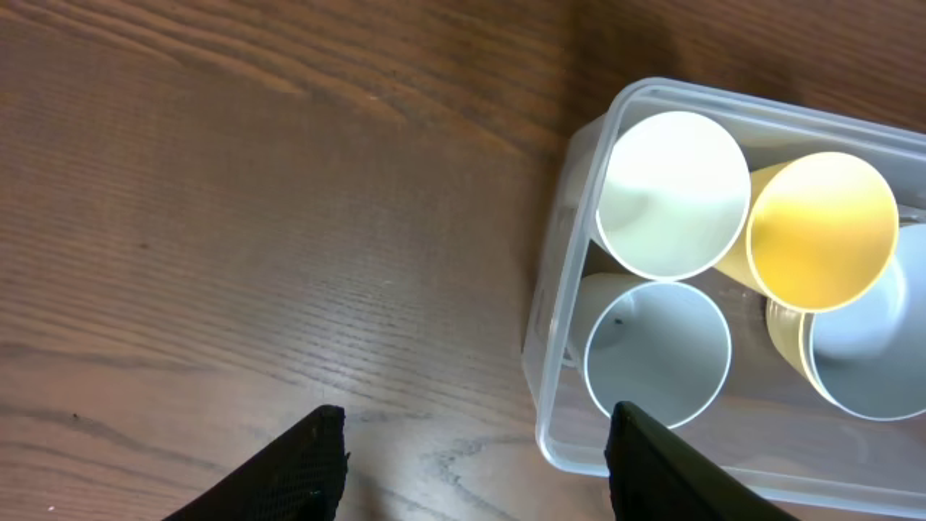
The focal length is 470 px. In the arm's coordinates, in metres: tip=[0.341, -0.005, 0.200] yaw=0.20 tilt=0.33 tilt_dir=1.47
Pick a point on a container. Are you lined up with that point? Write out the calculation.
Container: at (815, 456)
Spot straight below the gripper: (431, 268)
Offset right in the picture ≈ 0.290 m
Offset up in the picture ≈ -0.146 m
Picture right, in the arm's axes = (cos(yaw), sin(yaw)) = (cos(0.20), sin(0.20)) = (0.980, 0.199)
Picture up, in the arm's axes = (-sin(yaw), cos(yaw)) = (-0.199, 0.980)
Move = offset right · picture right + offset up · picture up = 0.290 · (0.980, 0.199) + (-0.146) · (-0.199, 0.980) = (0.313, -0.085) m
Target = tip + move = (0.341, -0.005) + (0.313, -0.085) = (0.654, -0.090) m
Length of the move = √(0.313² + (-0.085)²) = 0.324 m
Lined up (within 0.02 m)? 0.324 ≥ 0.02, so no
